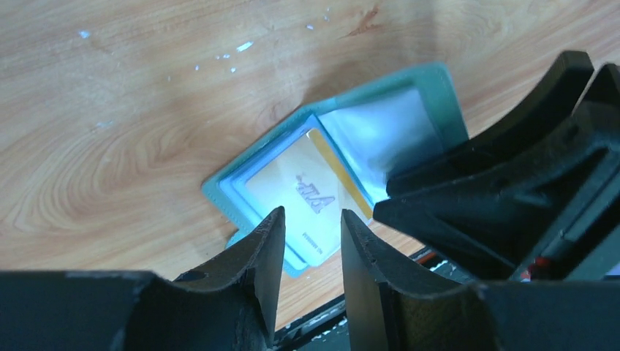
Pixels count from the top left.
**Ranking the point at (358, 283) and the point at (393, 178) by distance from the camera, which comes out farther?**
The point at (393, 178)

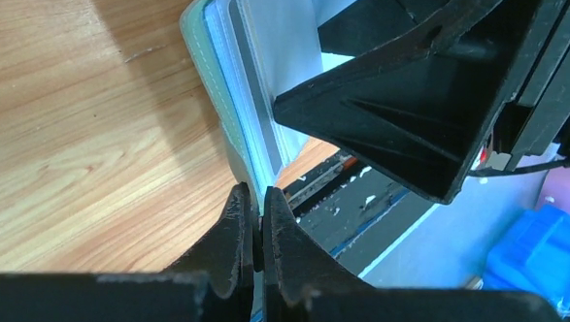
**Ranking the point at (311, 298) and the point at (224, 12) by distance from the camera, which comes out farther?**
The point at (224, 12)

